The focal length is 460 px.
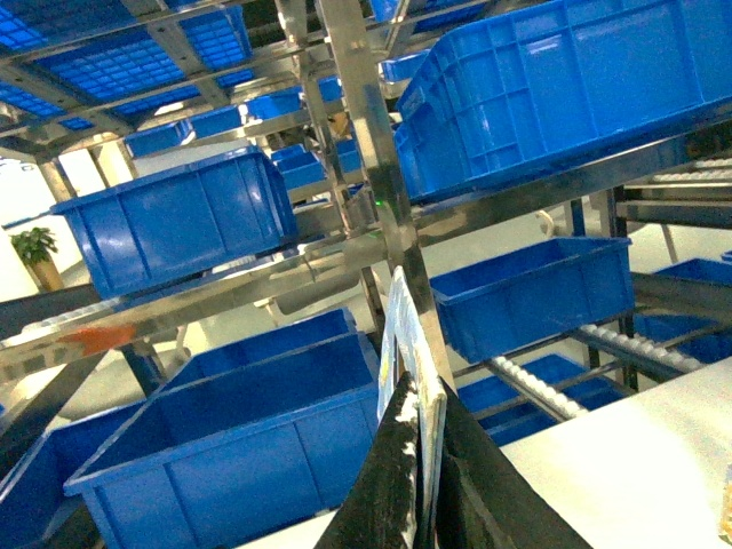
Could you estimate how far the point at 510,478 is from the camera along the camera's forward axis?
0.224 feet

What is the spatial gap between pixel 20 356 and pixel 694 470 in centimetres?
78.6

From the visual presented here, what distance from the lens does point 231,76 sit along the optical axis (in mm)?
960

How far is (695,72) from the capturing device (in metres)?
0.520

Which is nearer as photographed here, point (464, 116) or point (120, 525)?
point (464, 116)

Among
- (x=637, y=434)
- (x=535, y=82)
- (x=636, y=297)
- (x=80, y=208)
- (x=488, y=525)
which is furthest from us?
(x=636, y=297)

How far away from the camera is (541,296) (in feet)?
3.541

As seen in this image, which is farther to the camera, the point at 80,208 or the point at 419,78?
the point at 80,208

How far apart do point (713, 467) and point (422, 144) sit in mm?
547

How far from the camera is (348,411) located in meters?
0.668

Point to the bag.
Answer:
(400,356)

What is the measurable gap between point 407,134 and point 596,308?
67.3cm

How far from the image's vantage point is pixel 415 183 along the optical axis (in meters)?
0.771

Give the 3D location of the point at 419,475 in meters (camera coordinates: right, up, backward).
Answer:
(0.008, -0.033, -0.080)

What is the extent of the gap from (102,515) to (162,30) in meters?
0.724

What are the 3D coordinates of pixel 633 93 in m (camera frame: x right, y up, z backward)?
(0.295, 0.221, -0.524)

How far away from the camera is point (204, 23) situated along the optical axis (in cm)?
78.7

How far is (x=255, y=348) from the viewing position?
1287 mm
